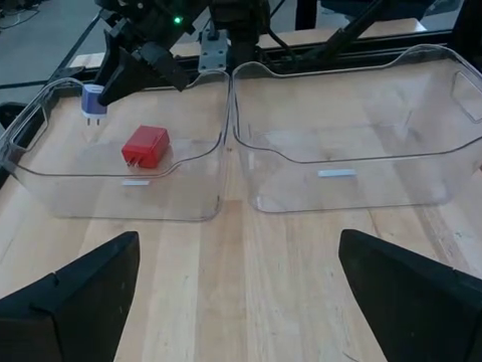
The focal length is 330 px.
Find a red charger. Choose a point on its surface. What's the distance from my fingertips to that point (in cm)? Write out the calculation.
Where the fingertips would meet: pixel (238, 241), depth ~ 11.0 cm
Red charger: pixel (145, 148), depth ~ 44.1 cm
Ahead = object depth - fingertip depth = 44.1 - 11.0 = 33.1 cm
Right of the fingertips ~ -9.6 cm
Down from the fingertips ~ -6.7 cm
Distance = sqrt(ahead**2 + right**2 + down**2) = sqrt(33.1**2 + (-9.6)**2 + (-6.7)**2) = 35.1 cm
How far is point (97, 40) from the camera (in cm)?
307.9
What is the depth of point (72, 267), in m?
0.077
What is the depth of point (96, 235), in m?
0.390
